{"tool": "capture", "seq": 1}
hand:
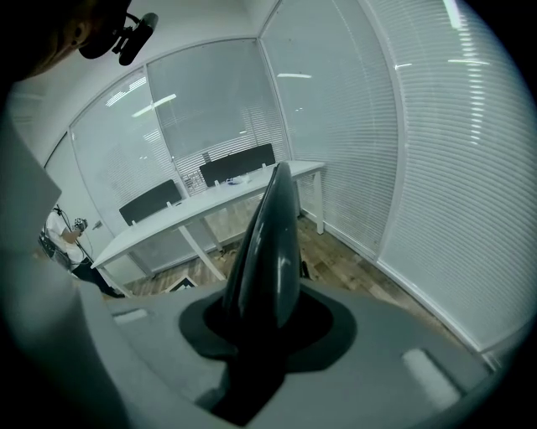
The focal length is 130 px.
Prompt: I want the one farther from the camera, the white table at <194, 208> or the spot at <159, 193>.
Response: the spot at <159, 193>

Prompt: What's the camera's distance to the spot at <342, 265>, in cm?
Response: 93.9 cm

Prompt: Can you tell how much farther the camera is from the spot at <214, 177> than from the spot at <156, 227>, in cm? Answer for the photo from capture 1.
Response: 48.5 cm

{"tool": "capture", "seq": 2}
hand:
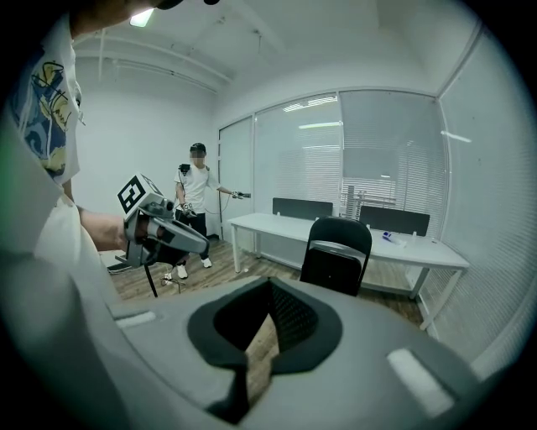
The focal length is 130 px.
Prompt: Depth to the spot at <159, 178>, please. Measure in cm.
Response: 165.6 cm

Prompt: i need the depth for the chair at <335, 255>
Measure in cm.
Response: 78.8 cm

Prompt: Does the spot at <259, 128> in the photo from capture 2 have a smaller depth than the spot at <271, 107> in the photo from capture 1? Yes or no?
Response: no

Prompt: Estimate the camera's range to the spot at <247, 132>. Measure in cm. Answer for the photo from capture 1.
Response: 119.5 cm

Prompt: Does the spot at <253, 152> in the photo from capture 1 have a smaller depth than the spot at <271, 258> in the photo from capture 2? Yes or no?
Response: yes

